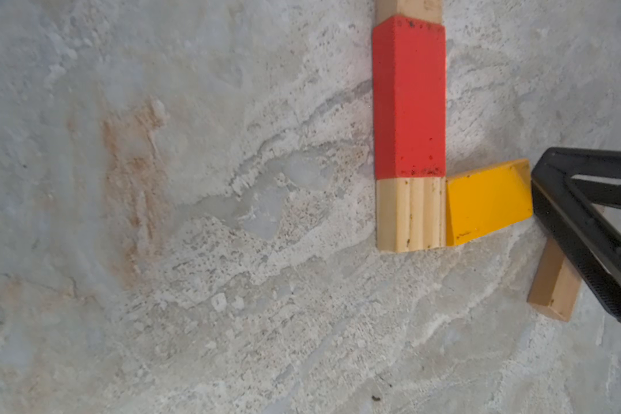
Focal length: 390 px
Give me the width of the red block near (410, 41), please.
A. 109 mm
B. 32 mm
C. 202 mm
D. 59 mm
B
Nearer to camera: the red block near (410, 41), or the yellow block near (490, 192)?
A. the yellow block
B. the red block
B
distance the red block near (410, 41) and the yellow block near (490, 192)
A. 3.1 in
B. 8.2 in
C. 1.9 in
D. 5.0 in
A
